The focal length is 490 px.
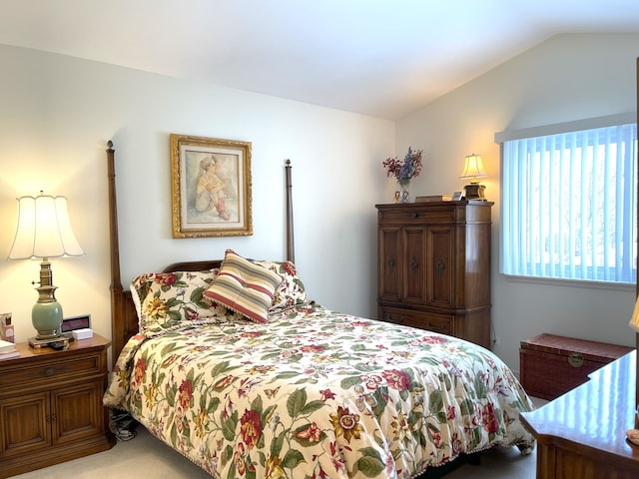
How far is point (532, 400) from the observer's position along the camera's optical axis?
354 cm

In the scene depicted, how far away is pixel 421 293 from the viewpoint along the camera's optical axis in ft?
13.7

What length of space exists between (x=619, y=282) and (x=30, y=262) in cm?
392

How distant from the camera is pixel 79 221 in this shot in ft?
10.3

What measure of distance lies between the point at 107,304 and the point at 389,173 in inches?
115

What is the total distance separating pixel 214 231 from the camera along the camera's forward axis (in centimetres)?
374

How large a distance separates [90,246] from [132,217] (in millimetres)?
336

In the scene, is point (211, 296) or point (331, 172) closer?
point (211, 296)

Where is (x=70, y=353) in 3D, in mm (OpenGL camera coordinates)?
(-1385, -636, -2727)

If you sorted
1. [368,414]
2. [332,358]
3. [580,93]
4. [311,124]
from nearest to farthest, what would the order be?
[368,414], [332,358], [580,93], [311,124]

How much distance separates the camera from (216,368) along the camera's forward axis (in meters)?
2.32

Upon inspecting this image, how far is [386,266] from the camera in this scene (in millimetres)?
4461

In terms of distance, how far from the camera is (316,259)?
14.4 feet

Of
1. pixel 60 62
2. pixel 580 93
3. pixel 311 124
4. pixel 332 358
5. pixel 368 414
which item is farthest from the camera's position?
pixel 311 124

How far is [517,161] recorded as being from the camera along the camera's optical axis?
4.03 metres

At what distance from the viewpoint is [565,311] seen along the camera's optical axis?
12.5 feet

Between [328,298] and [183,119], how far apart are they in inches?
79.0

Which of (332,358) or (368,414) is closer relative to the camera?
(368,414)

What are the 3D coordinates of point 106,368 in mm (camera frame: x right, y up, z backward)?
(-1266, -768, -2912)

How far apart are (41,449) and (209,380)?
117 centimetres

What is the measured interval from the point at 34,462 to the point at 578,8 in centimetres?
423

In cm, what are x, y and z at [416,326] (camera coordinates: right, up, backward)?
(84, -75, -422)
